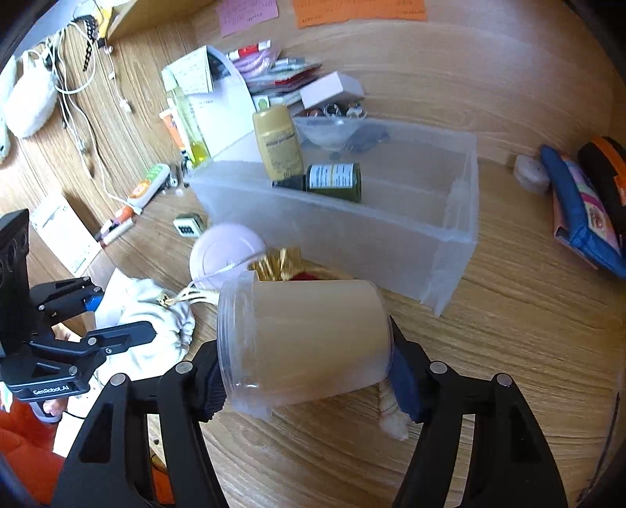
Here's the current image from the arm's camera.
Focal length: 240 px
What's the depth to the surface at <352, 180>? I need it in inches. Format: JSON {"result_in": 8.5}
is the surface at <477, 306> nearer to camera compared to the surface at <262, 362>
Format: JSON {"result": false}
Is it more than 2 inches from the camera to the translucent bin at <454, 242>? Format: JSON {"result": true}
